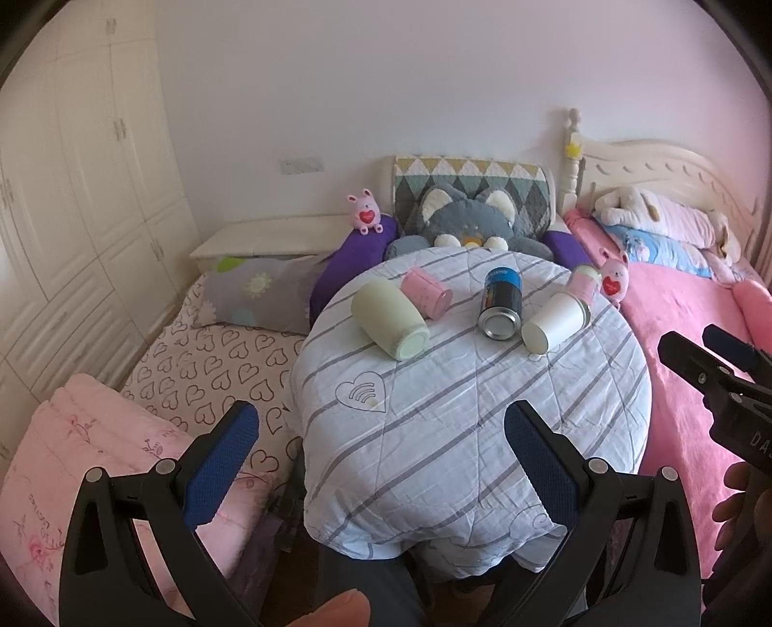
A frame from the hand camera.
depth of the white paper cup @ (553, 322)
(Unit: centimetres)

About 36.5 cm

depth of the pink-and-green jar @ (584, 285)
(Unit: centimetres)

About 40.5 cm

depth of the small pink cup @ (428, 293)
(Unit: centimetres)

About 44.3 cm

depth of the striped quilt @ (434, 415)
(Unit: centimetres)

About 33.7 cm

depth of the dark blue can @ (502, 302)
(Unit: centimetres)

About 39.8 cm

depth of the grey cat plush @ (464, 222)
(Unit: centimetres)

About 102.8 cm

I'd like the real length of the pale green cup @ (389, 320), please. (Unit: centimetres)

About 12.4 cm

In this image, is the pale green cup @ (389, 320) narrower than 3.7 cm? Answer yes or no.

No

